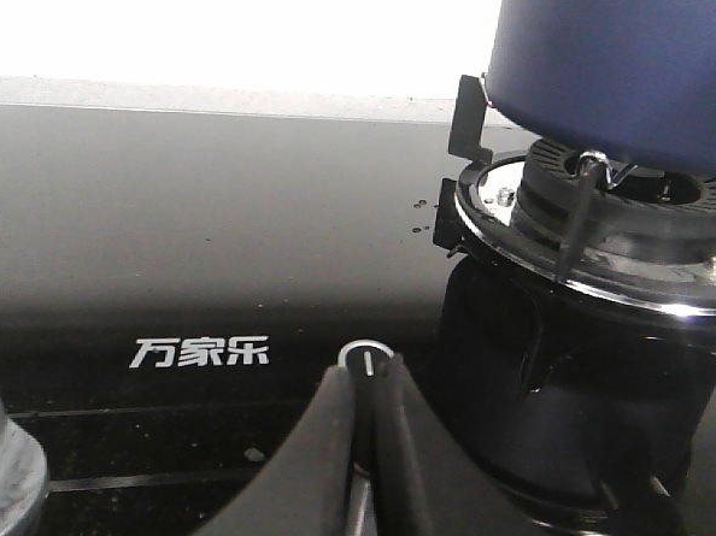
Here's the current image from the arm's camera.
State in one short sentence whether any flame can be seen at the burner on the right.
No flame can be seen at the burner.
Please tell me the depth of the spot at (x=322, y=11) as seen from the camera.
~501 millimeters
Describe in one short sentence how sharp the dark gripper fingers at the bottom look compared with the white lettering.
The gripper fingers look blurrier than the white lettering.
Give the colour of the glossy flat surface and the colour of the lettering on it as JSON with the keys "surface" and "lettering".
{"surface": "black", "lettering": "white"}
